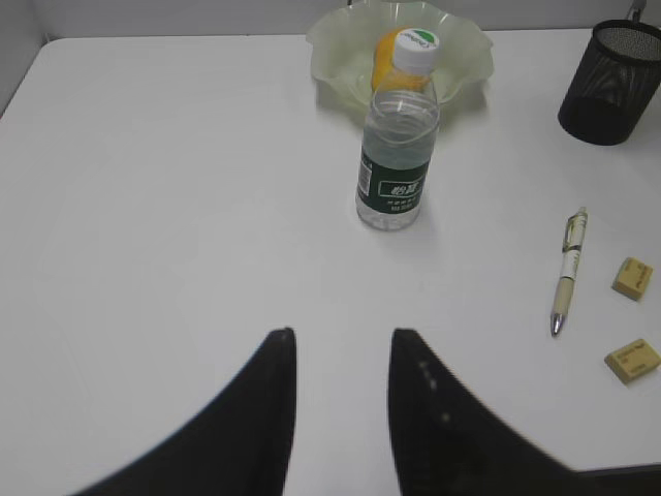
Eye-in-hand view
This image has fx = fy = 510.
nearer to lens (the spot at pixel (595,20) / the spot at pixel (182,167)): the spot at pixel (182,167)
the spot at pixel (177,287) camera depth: 40.7 cm
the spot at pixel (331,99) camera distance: 58.6 cm
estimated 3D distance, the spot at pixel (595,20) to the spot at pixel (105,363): 74.0 cm
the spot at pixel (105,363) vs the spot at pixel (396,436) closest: the spot at pixel (396,436)
